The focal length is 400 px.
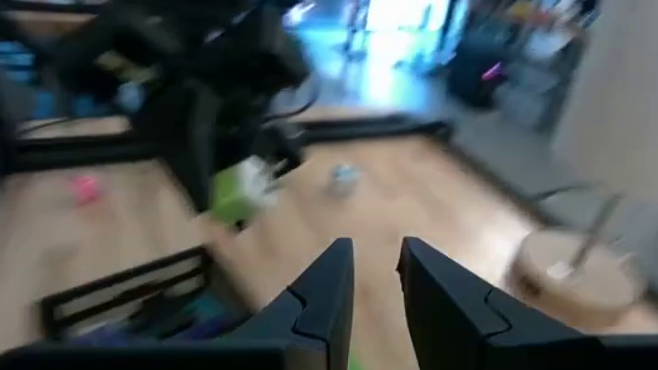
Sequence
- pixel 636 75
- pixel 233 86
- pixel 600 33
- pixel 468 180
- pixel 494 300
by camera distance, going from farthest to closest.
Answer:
pixel 468 180
pixel 600 33
pixel 636 75
pixel 233 86
pixel 494 300

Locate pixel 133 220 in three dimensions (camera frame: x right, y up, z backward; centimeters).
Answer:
(-25.0, -4.5, -52.6)

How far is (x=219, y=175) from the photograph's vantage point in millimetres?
251

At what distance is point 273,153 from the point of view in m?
0.32

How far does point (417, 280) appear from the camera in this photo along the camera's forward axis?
87 millimetres

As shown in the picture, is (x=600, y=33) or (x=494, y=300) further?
(x=600, y=33)

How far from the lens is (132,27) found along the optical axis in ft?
0.71

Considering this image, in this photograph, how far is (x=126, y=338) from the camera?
0.34m

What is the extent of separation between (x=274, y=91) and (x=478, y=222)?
16.31 inches

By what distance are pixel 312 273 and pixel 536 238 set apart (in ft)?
1.71

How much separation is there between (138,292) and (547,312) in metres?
0.44

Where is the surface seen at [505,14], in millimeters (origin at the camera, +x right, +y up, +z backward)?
(1571, 1520, -3509)

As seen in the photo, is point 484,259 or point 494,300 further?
point 484,259

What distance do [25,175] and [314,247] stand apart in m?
0.43

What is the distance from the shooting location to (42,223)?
502mm

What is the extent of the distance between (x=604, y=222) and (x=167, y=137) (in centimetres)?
45.8

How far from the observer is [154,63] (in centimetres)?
24.6

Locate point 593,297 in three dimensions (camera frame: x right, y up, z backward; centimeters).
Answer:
(29.7, -12.7, -43.3)

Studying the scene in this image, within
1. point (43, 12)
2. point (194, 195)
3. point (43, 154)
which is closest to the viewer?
point (194, 195)

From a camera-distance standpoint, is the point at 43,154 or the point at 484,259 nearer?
the point at 484,259

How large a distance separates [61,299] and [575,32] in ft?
12.15

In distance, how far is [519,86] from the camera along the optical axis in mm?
3496

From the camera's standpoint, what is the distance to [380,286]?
46.5 centimetres
